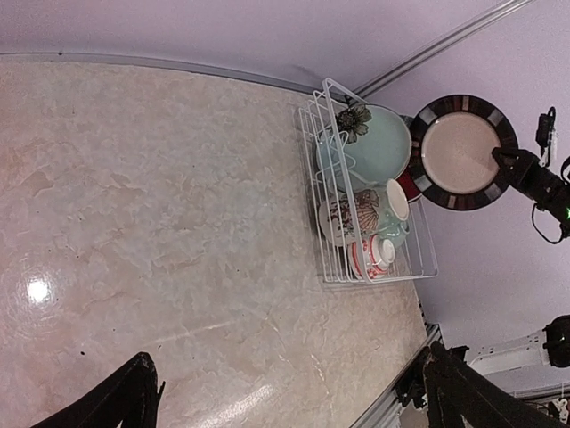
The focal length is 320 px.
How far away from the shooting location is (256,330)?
433 mm

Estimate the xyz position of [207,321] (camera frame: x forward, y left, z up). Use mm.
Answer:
(389, 102, -140)

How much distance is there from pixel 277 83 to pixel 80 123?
1.506 feet

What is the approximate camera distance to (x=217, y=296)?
1.351ft

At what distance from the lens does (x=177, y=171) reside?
0.431 m

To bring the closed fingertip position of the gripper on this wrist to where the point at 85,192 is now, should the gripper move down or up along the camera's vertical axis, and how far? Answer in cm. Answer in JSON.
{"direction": "up", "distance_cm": 7.8}

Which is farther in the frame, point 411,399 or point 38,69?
point 411,399

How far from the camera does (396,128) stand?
1.877ft

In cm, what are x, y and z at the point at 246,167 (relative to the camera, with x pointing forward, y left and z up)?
(52.4, 6.7, 8.0)

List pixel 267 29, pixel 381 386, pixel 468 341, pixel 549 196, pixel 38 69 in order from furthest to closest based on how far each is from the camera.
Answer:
pixel 468 341
pixel 381 386
pixel 267 29
pixel 549 196
pixel 38 69

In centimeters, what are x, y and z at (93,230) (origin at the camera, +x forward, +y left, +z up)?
(32.5, 22.7, -1.9)

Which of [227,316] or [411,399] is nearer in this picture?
[227,316]

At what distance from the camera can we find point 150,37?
428 millimetres

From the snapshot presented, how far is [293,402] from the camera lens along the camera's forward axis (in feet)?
1.408

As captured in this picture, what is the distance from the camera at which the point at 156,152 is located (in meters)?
0.416

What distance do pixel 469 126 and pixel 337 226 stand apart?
0.318m

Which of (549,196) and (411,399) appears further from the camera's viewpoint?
(411,399)

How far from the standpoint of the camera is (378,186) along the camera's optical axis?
0.493 metres

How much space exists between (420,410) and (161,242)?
735 millimetres

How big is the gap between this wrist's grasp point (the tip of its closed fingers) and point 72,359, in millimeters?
304

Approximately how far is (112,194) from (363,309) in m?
0.509

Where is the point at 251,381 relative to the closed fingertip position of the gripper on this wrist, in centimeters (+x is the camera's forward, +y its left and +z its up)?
(30.4, 4.9, -18.2)

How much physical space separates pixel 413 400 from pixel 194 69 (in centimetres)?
87.0

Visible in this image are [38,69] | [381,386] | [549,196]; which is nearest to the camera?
[38,69]

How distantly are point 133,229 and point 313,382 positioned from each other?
1.203 ft

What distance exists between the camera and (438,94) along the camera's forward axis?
2.455 feet

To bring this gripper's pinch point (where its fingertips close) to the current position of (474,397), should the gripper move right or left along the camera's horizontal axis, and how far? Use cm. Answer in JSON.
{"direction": "right", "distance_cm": 4.7}
